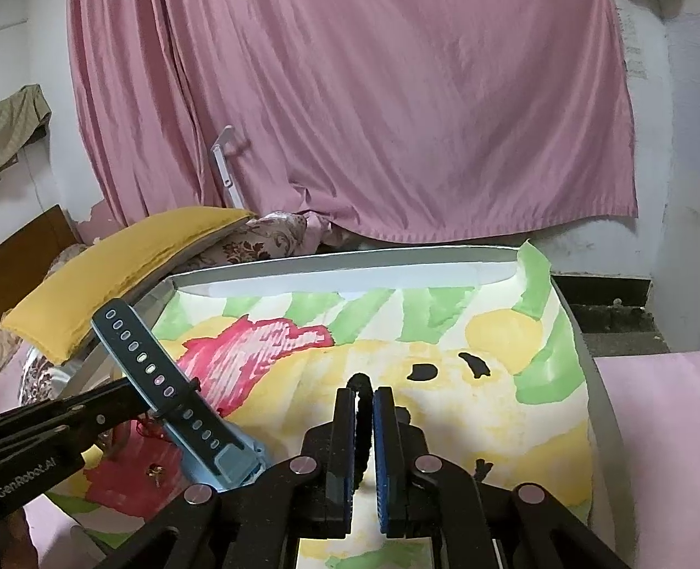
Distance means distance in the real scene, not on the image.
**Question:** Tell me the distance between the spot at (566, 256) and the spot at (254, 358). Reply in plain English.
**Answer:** About 129.5 cm apart.

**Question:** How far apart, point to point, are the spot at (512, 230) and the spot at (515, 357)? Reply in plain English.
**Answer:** Somewhere around 107.3 cm.

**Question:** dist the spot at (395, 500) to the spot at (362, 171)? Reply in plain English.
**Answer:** Somewhere around 123.0 cm.

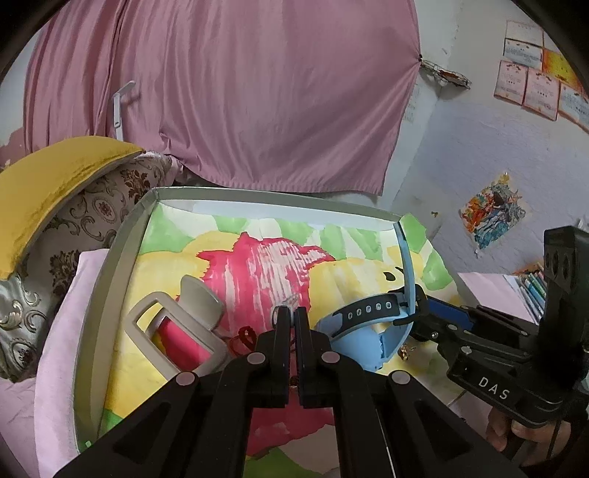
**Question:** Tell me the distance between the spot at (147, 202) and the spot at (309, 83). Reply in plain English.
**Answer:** About 104.1 cm apart.

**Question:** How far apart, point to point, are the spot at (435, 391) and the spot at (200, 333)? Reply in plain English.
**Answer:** Somewhere around 17.8 cm.

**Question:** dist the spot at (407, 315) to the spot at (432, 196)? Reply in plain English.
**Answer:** Somewhere around 133.4 cm.

